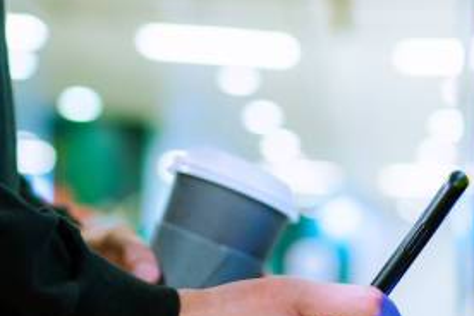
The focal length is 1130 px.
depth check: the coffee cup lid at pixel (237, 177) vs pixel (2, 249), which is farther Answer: coffee cup lid at pixel (237, 177)
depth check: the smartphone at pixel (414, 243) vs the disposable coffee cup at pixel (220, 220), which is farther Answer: disposable coffee cup
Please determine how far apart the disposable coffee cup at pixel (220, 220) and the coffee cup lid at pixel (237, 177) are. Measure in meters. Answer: 0.03
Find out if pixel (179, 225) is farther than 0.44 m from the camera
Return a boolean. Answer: True
